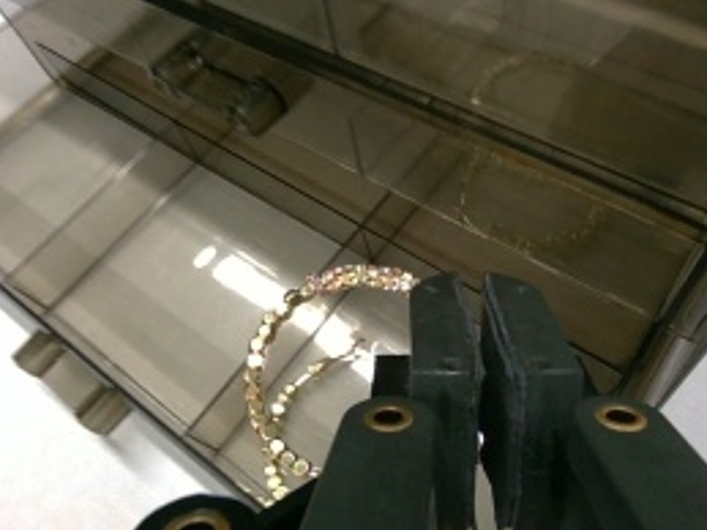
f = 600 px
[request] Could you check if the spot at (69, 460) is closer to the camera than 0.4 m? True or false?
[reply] true
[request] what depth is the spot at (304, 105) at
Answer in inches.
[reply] ~5.2 in
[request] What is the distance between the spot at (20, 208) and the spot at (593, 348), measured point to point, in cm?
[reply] ~18.4 cm
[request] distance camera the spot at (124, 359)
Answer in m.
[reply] ~0.168 m
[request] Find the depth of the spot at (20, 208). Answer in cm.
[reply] ~20.6 cm
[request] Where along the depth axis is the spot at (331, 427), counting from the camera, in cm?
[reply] ~14.6 cm
